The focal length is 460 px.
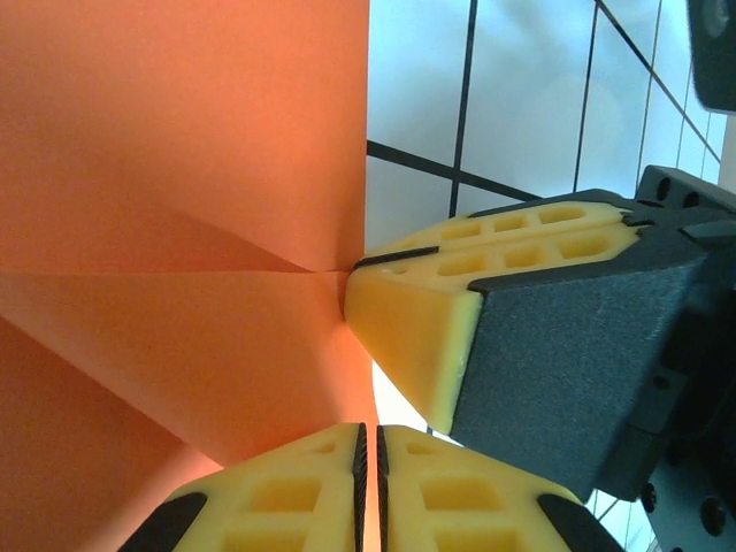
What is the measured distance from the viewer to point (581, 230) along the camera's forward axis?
9.8 centimetres

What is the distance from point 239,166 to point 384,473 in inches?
2.51

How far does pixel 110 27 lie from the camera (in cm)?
7.3

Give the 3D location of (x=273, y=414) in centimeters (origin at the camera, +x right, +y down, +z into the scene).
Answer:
(-2.0, 3.0, 10.0)

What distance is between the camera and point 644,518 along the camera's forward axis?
1.380 ft

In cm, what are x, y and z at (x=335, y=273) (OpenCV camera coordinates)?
(-0.8, -0.1, 11.2)

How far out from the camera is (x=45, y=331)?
0.070m

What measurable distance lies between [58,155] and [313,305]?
0.056m

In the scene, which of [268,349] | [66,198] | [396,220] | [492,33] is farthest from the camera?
[492,33]

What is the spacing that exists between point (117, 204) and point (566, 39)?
0.647 ft

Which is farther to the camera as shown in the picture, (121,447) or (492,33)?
(492,33)

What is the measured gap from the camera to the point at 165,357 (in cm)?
8.2

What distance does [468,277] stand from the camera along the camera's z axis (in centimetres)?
9.1

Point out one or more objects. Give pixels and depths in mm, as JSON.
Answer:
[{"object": "paper", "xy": [174, 196], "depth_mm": 83}]

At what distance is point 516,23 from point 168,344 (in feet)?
0.533

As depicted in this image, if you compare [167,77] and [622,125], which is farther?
[622,125]

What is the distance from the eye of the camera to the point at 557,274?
0.272 feet

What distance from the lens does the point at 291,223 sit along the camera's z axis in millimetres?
102
